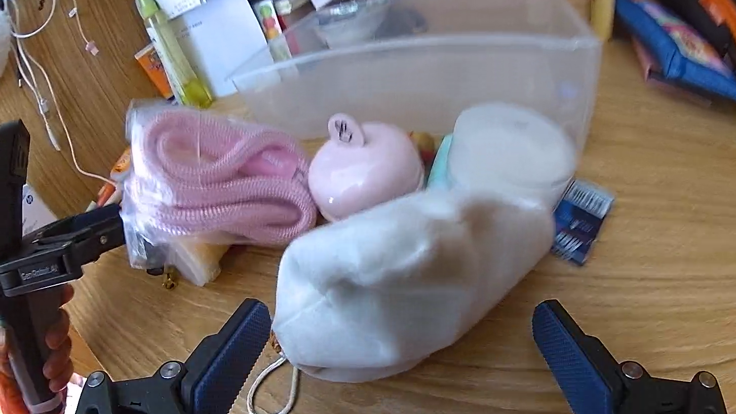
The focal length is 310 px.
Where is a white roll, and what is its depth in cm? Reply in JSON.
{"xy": [512, 148], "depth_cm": 14.1}
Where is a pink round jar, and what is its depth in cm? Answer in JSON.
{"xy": [365, 173], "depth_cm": 14.1}
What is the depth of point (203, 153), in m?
0.136
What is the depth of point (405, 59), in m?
0.153
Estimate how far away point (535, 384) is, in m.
0.103
